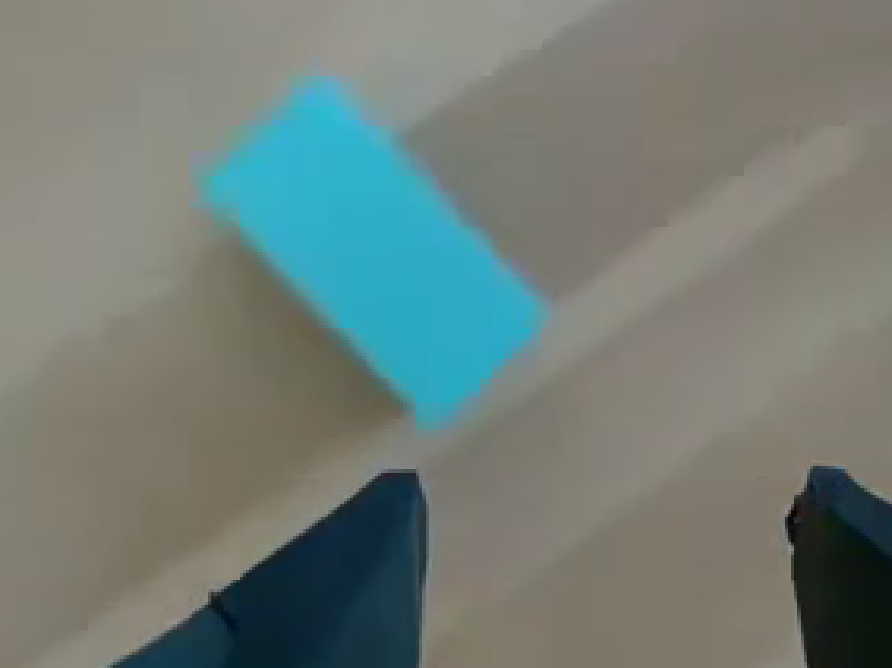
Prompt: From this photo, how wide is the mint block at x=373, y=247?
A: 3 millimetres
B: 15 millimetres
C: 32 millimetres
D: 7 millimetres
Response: C: 32 millimetres

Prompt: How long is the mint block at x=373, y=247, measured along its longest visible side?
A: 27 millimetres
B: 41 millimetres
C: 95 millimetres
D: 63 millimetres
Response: D: 63 millimetres

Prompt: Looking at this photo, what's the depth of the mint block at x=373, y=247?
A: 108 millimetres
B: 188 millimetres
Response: B: 188 millimetres

